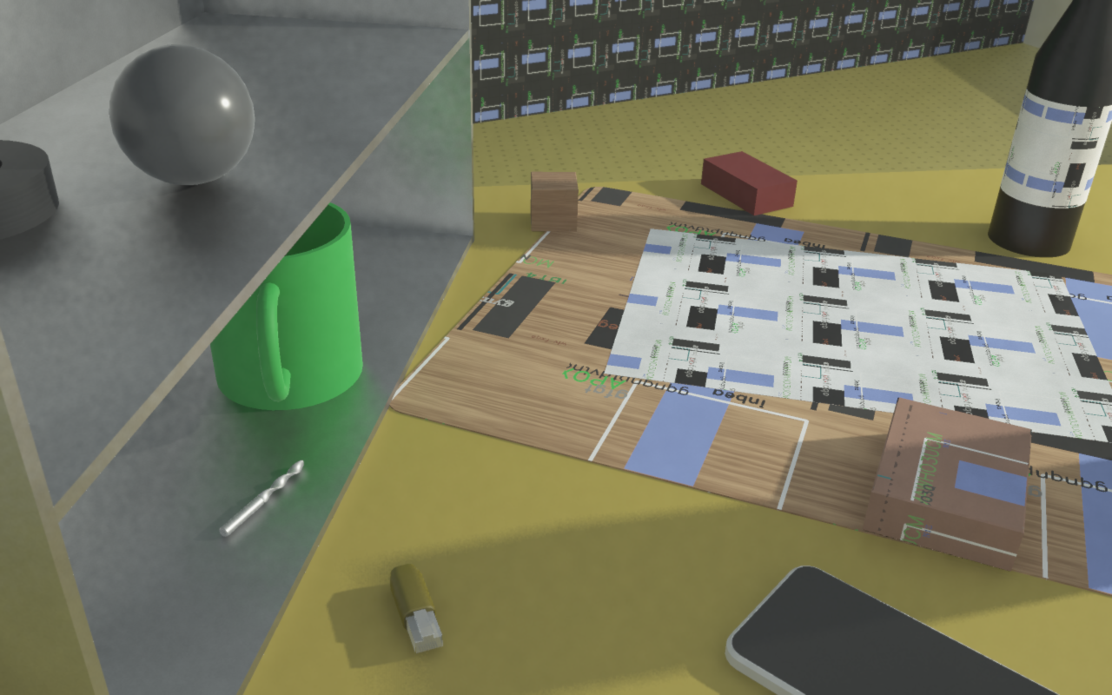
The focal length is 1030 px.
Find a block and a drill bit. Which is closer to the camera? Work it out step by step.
Block: at (749, 182), depth ≈ 81.6 cm
Drill bit: at (259, 500), depth ≈ 49.6 cm
Depths: 49.6 < 81.6
Closer to the camera: drill bit
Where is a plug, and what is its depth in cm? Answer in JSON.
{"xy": [415, 607], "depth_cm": 43.6}
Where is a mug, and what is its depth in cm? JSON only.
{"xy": [304, 326], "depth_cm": 54.6}
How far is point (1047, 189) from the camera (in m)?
0.743
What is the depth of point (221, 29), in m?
0.670
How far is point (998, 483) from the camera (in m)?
0.496
